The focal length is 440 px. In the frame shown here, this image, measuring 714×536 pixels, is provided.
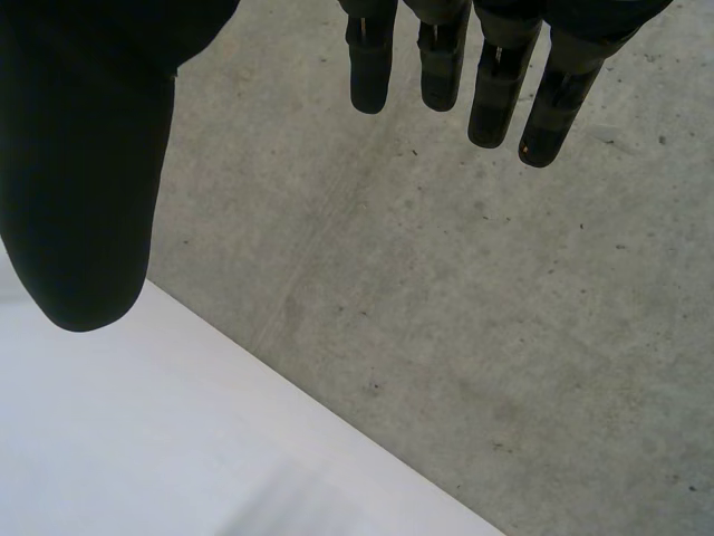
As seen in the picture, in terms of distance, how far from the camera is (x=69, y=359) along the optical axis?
0.54 metres

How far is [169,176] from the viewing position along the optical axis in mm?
804

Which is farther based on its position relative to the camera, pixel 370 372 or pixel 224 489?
pixel 370 372

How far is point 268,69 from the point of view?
0.74 metres

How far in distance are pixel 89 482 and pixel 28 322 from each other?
25.5cm

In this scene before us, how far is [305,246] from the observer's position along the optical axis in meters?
0.73

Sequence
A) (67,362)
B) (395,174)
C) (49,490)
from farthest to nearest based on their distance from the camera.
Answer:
(395,174)
(67,362)
(49,490)

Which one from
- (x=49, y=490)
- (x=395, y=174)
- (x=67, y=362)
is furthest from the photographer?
(x=395, y=174)

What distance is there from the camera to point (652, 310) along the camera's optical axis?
0.60 meters

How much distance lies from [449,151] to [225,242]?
0.41 metres

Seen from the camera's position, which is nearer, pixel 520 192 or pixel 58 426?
pixel 58 426

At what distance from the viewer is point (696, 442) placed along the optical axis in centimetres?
58.8

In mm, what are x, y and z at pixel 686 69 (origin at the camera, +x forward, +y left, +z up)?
(580, -445, 259)

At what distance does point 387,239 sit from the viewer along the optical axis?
69.5cm

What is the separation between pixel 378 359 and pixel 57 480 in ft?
1.44

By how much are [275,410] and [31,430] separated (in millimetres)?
301

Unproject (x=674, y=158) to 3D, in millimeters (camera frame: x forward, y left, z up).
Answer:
(587, -433, 143)

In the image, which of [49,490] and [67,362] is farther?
[67,362]

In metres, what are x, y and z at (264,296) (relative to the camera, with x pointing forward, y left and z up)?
(0.754, 0.151, -0.055)

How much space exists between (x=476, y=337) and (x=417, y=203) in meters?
0.22

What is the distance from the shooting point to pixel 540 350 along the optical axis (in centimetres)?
63.8

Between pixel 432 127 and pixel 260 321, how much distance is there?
42.4 centimetres

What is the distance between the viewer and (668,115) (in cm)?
58.7
